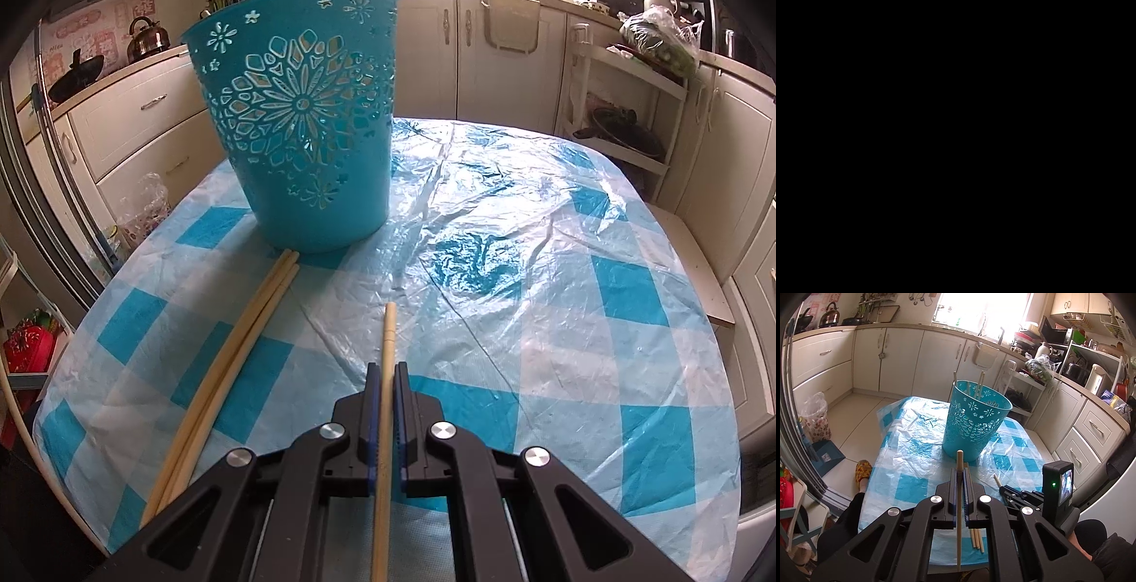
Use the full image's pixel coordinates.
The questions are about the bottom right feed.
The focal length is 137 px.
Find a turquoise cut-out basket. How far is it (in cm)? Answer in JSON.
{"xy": [976, 424], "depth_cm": 24.8}
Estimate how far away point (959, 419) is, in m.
0.258
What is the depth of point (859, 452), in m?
0.700
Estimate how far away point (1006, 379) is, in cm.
99.3
